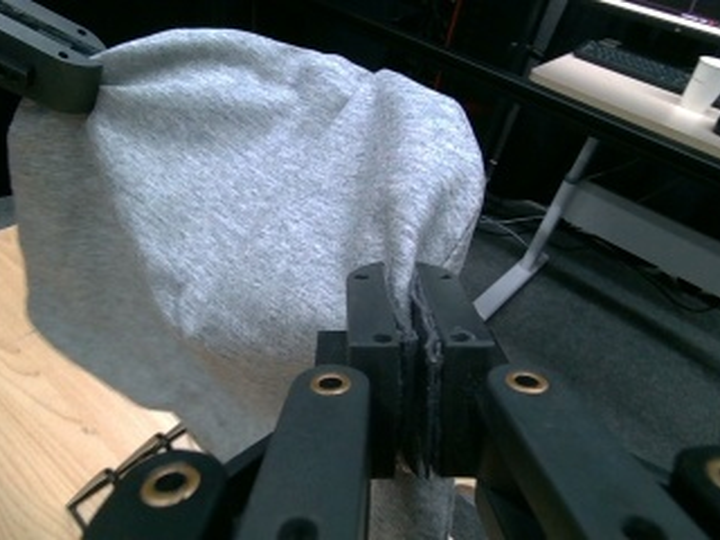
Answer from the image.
**Question:** What distance is the beanie seen at x=241, y=203 from the camera at?
[a] 17cm [b] 8cm
**Answer:** [a] 17cm

**Question:** Judging from the image, how far is the white paper cup seen at x=712, y=82 from the spot at pixel x=669, y=316?
[a] 190cm [b] 96cm
**Answer:** [b] 96cm

**Question:** Find the depth of the spot at pixel x=12, y=241.
[a] 52cm [b] 26cm
**Answer:** [a] 52cm

**Question:** Which of these two is further from the camera: the spot at pixel x=669, y=316, the white paper cup seen at x=712, y=82?
[a] the white paper cup seen at x=712, y=82 [b] the spot at pixel x=669, y=316
**Answer:** [b] the spot at pixel x=669, y=316

**Question:** Estimate the true distance between the spot at pixel x=622, y=250 and the spot at pixel x=133, y=311.
[a] 201cm [b] 135cm
**Answer:** [a] 201cm

**Question:** What's the z-distance of the spot at pixel x=622, y=250 from the camera?
[a] 188cm [b] 99cm
**Answer:** [a] 188cm

**Question:** What depth does the camera see the spot at pixel x=527, y=232 at?
[a] 1008cm [b] 577cm [c] 330cm [d] 189cm
**Answer:** [d] 189cm

